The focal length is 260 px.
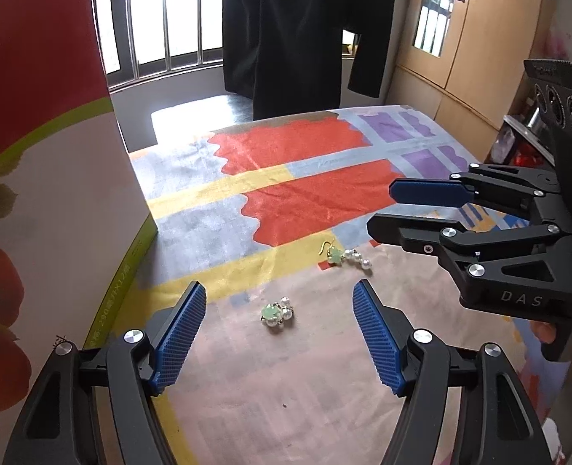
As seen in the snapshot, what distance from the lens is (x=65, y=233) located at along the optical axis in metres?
0.093

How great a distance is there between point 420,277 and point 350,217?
81 mm

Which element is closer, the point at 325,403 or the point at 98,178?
the point at 98,178

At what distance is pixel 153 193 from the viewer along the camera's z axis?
218 millimetres

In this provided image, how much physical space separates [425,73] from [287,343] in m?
1.415

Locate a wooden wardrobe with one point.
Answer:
(476, 29)

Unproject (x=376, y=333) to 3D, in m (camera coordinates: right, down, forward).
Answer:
(0.034, 0.038, 0.088)

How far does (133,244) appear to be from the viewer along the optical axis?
0.533 ft

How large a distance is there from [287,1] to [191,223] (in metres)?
0.591

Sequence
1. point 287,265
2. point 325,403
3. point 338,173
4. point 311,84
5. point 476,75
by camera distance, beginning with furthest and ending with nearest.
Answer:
1. point 476,75
2. point 311,84
3. point 338,173
4. point 287,265
5. point 325,403

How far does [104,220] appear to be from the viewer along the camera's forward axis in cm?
12.5

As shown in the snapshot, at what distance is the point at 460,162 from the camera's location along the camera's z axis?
0.312m

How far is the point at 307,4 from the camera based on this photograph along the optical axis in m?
0.407

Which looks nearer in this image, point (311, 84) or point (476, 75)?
point (311, 84)

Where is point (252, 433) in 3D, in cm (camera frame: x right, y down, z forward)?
(-1.8, 12.0, 12.0)

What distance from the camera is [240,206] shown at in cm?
21.9

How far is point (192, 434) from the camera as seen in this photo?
11.3cm

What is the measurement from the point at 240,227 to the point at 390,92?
4.843 feet
